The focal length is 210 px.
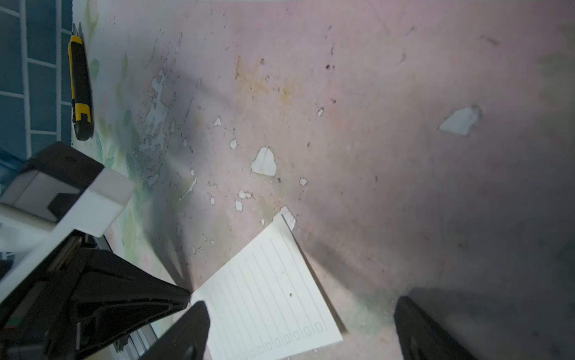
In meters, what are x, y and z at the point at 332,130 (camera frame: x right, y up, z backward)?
(0.023, 0.023, -0.109)

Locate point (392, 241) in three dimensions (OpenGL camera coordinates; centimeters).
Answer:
(4.7, -2.6, -9.3)

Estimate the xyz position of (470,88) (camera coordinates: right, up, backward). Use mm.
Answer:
(67, 31, -76)

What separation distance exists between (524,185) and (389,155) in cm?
4.4

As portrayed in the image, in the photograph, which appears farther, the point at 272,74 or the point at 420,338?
the point at 272,74

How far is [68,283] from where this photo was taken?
0.467ft

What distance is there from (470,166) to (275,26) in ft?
0.392

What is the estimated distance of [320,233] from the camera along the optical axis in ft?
0.378

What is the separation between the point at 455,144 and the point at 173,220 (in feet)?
0.737

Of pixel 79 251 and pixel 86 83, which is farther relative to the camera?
pixel 86 83

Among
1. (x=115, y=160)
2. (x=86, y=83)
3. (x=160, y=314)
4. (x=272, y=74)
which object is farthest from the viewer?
(x=86, y=83)

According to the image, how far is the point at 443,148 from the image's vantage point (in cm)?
8.1

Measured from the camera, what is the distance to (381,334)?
9.8 centimetres

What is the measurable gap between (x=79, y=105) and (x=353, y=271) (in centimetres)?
43.0

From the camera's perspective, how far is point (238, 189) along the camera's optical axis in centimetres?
15.4

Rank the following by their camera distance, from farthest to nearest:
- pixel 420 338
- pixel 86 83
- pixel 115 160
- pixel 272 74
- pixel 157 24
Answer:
pixel 86 83
pixel 115 160
pixel 157 24
pixel 272 74
pixel 420 338

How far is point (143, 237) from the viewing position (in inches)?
10.14

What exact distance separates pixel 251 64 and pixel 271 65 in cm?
1.7

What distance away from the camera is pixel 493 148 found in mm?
73

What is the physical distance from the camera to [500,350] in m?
0.073

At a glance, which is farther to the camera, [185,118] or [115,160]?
[115,160]

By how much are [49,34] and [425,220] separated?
2.093 feet

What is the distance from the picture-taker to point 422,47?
0.277 ft
